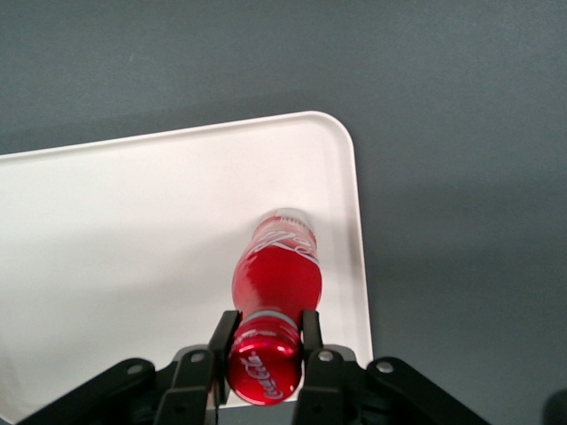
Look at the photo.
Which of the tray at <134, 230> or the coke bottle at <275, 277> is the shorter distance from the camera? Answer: the coke bottle
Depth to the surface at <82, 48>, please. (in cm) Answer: 27.5 centimeters
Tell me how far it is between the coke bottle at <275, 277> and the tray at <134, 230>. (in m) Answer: 0.185 meters
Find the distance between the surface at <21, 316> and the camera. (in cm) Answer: 32.5 centimeters
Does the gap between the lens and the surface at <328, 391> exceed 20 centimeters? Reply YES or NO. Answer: NO
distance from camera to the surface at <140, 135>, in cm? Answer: 29.0 centimeters
